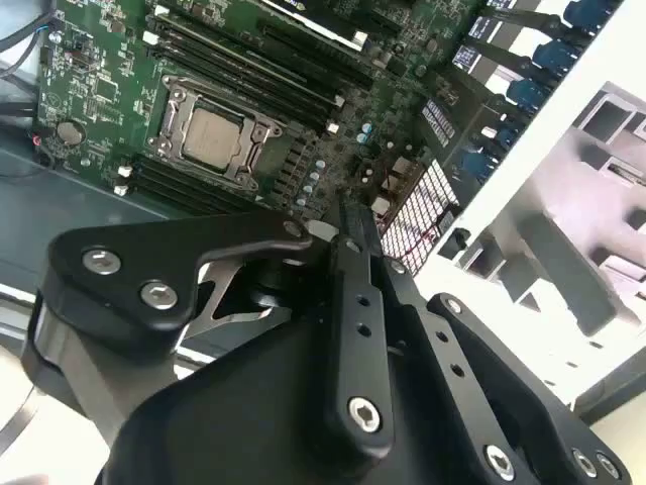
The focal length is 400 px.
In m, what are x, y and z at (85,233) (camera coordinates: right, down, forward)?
(-0.047, -0.001, 0.079)

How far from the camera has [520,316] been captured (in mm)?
457

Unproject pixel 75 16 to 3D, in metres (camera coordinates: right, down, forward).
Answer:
(-0.185, -0.167, 0.296)

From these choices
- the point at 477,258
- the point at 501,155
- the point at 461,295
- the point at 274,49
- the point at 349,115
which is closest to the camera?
the point at 501,155

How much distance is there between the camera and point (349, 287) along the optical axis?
0.324ft

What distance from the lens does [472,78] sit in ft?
0.80

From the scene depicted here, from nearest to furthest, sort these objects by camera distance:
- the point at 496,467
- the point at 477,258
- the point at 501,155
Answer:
the point at 496,467 < the point at 501,155 < the point at 477,258

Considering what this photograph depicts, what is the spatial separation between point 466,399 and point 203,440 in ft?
0.16

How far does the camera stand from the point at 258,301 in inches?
4.38

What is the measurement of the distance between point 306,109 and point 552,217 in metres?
0.26

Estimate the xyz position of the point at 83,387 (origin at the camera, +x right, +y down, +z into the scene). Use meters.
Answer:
(-0.043, 0.027, 0.071)

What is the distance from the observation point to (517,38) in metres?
0.21

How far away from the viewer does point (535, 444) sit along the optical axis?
8.8 centimetres

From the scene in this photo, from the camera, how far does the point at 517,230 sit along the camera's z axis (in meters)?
0.39

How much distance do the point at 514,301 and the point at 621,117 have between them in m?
0.18

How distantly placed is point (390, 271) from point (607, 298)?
23.5 centimetres

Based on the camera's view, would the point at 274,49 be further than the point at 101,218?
No

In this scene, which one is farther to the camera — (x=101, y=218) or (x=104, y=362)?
(x=101, y=218)

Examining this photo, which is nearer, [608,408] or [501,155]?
[501,155]

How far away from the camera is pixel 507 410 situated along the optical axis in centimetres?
9.8

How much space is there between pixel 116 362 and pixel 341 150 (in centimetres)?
29.4

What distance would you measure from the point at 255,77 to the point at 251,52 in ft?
0.06

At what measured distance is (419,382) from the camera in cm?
8.8
